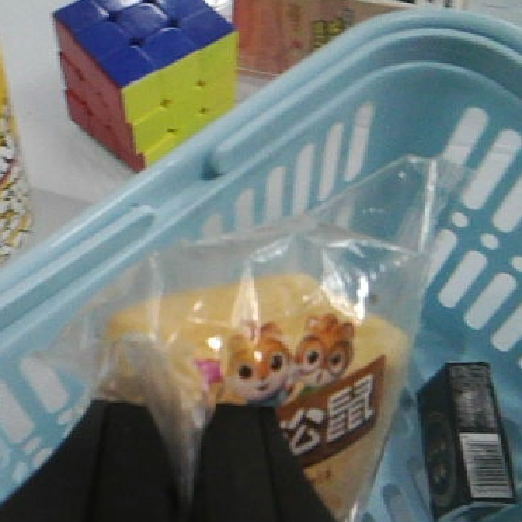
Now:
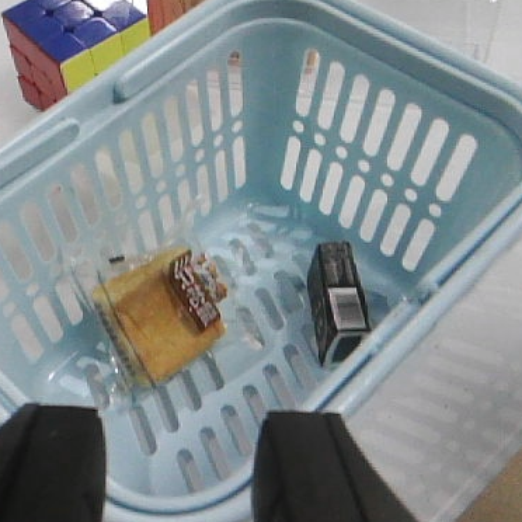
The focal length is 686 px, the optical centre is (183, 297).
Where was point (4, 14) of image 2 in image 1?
[56, 15]
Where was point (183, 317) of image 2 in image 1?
hidden
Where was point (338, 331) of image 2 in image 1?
[473, 499]
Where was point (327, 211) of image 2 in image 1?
[450, 303]
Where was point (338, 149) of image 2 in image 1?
[486, 236]
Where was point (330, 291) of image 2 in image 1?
[463, 436]
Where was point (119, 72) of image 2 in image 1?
[216, 138]
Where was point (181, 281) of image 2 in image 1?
hidden
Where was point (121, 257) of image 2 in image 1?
hidden
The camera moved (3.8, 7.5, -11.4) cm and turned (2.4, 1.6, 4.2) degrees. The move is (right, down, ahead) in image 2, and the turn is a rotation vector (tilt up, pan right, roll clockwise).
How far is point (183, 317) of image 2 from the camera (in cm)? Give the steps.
Same point in image 1: hidden, so can't triangulate
Depth ≈ 45.6 cm
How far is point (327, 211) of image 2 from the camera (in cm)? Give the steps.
Same point in image 1: (450, 303)
Lens distortion: small
Corrected for the turn = (450, 303) rotated by (-2.4, -1.6, -4.2) degrees = (429, 313)
Disparity in x = 429 - 327 = 102 px
Pixels from centre = 429 - 183 = 246 px
Depth = (focal length × move right - pixels from centre × move ahead) / disparity = (686 × 3.8 - 246 × (-11.4)) / 102 = (2606.8 - (-2804.4)) / 102 = 5411.2 / 102 = 53.1 cm
